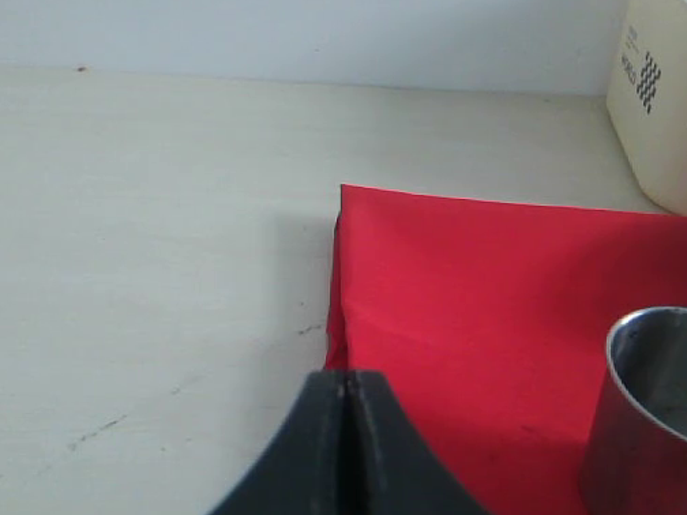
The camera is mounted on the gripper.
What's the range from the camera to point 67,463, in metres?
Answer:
0.306 metres.
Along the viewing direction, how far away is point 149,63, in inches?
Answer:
25.3 inches.
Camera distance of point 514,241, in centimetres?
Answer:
42.1 centimetres.
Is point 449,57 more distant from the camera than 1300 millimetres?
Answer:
Nope.
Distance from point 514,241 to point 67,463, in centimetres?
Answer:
27.8 centimetres.
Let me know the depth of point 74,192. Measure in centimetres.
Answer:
47.8 centimetres.
